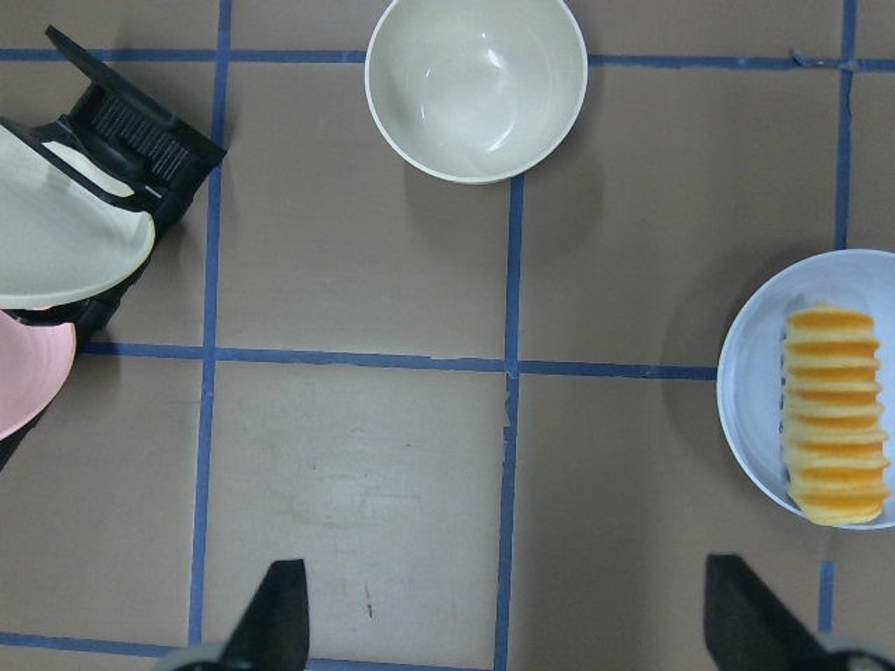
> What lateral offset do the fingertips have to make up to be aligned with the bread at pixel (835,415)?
right 24.5 cm
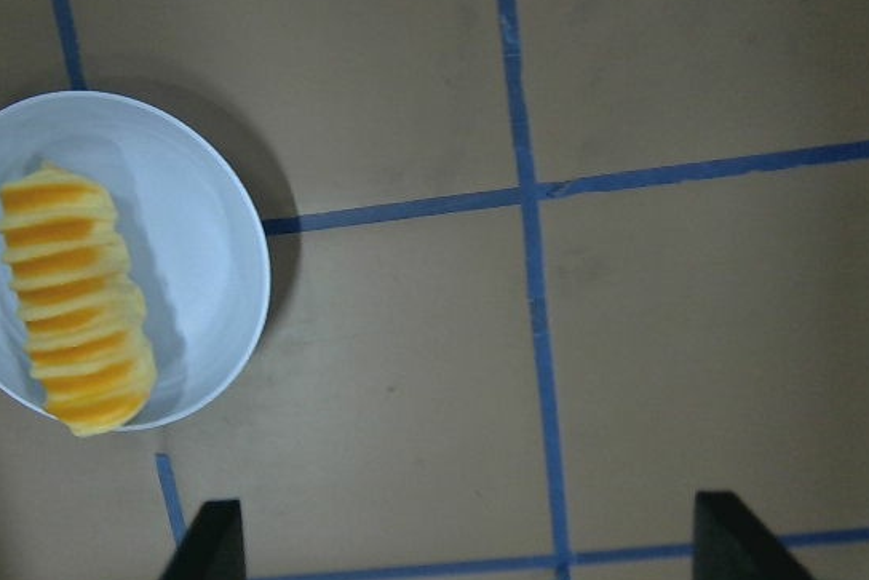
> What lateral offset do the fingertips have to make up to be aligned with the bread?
left 19.4 cm
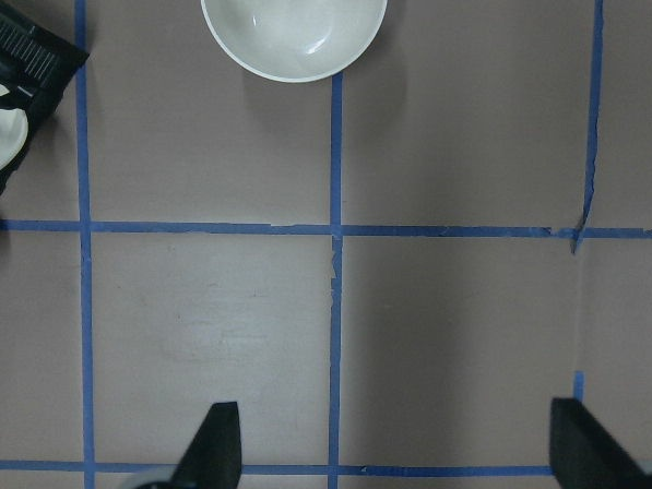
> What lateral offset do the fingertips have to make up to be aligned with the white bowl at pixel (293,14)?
left 6.9 cm
